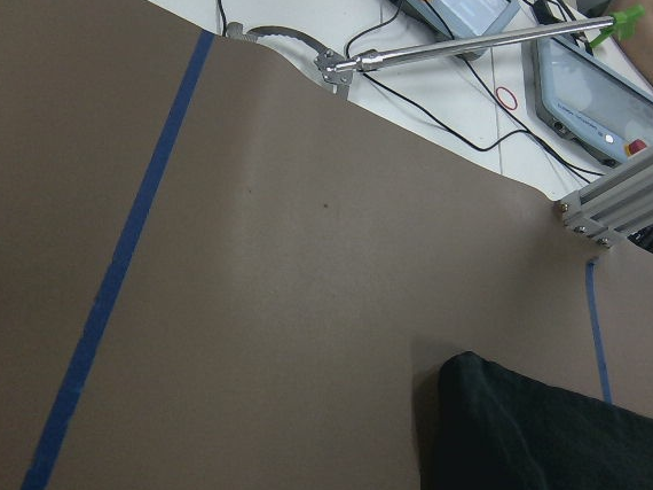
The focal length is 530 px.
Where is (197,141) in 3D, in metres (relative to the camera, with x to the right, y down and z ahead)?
(-0.088, -0.070, 0.361)

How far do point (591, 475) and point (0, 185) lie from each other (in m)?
0.431

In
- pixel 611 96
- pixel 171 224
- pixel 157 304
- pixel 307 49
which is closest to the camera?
pixel 157 304

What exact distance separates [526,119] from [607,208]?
0.336m

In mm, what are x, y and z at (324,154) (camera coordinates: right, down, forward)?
(-1, -70, 413)

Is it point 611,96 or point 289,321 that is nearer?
point 289,321

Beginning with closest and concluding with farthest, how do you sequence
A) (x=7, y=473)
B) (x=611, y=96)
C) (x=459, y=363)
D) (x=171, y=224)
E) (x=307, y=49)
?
(x=7, y=473), (x=171, y=224), (x=459, y=363), (x=307, y=49), (x=611, y=96)

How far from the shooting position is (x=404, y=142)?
1.528 ft

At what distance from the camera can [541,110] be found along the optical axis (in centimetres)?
81.1

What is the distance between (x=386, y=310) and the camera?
37.7 cm

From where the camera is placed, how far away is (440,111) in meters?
0.701

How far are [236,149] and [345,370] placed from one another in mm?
168

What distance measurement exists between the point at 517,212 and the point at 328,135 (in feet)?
0.652

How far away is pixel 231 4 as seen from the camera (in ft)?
1.977

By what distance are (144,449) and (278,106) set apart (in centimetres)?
26.1

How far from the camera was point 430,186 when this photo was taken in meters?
0.457

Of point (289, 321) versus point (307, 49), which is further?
point (307, 49)

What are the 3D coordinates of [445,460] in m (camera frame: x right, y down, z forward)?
(0.074, 0.135, 0.337)

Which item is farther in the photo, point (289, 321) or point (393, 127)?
point (393, 127)

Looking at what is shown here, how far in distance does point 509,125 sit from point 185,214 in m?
0.577

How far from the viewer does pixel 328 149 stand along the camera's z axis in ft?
1.369

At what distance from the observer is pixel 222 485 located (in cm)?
27.6

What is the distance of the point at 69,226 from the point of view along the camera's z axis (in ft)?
0.967
